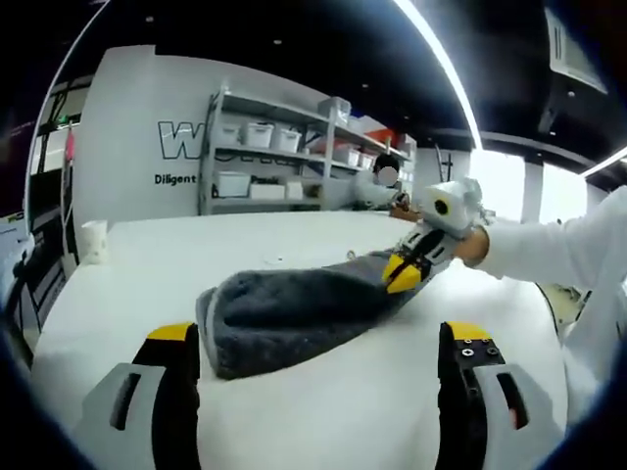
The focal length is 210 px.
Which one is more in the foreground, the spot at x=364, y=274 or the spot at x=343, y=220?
The spot at x=364, y=274
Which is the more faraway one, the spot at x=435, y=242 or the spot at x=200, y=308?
The spot at x=435, y=242
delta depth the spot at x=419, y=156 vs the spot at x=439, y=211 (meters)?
5.059 metres
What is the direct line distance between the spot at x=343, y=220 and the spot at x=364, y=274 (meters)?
0.653 metres
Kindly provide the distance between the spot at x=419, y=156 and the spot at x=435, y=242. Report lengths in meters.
6.250 metres
